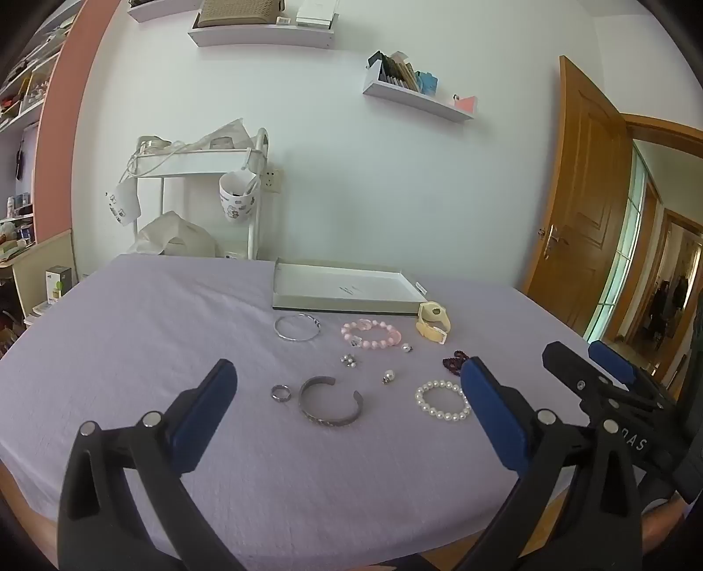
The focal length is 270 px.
| estimated 3D distance, the spot at pixel <574, 258> to the spot at pixel <507, 143> | 766 millimetres |
| estimated 3D distance, the spot at pixel <362, 342> to the spot at pixel <356, 153> | 757 millimetres |
| estimated 3D distance, the spot at pixel <476, 190> to the spot at pixel <194, 383> | 1191 millimetres |
